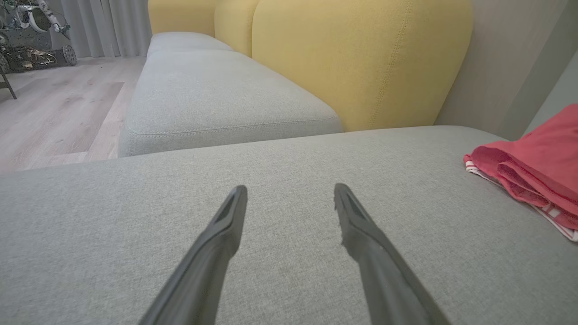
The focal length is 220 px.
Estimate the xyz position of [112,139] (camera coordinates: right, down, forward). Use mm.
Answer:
(-851, -158, 1037)

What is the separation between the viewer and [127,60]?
255.6cm

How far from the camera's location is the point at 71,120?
1.168m

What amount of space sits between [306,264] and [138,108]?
540 mm

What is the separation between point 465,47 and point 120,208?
0.842m

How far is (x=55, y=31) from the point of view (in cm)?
208.6

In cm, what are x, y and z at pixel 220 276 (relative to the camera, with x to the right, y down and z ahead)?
(-2.3, 3.5, 7.3)

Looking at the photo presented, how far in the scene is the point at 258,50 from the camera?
125.6 cm

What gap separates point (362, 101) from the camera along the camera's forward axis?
62.1cm

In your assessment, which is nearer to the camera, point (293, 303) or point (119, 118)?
point (293, 303)

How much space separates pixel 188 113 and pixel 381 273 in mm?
519

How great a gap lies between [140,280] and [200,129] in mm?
370

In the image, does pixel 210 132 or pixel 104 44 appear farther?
pixel 104 44

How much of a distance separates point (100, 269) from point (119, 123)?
4.393 ft

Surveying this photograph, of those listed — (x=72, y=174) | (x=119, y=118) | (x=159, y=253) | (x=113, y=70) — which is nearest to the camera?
(x=159, y=253)

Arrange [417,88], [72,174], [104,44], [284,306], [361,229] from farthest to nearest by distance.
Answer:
[104,44]
[417,88]
[72,174]
[284,306]
[361,229]

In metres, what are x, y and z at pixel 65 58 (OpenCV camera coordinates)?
(-2.295, -1.175, 2.119)

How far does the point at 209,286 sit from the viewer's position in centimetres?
6.6

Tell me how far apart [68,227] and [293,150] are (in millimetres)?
267

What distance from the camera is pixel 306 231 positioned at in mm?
201

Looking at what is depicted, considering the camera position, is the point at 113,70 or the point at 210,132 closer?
the point at 210,132

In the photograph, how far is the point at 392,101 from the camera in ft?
1.937

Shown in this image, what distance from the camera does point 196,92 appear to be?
565 mm
